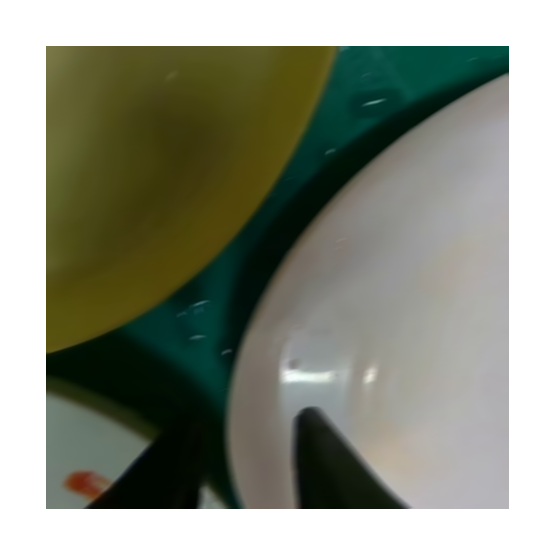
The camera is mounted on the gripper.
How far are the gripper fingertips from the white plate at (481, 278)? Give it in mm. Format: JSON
{"result_mm": 77}

